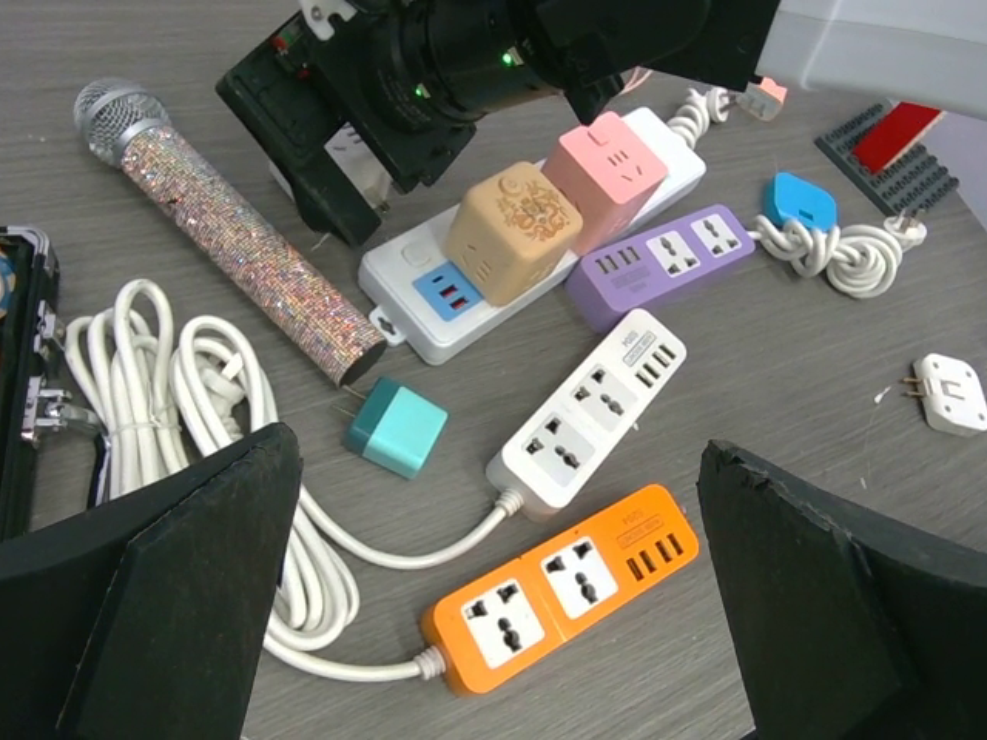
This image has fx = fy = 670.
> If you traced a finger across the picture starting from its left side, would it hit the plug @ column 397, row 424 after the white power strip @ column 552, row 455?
No
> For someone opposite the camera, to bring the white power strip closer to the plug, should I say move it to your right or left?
Right
